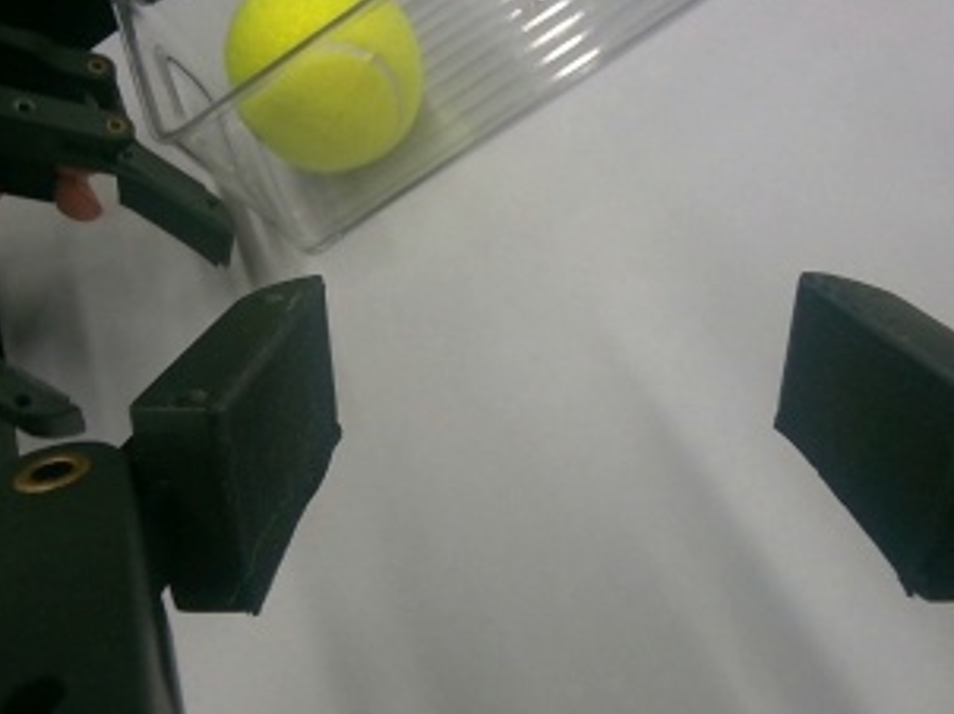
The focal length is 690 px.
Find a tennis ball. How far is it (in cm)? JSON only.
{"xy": [326, 108], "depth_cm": 22.0}
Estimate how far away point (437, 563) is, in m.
0.197
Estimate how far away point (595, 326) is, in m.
0.211
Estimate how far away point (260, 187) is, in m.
0.241
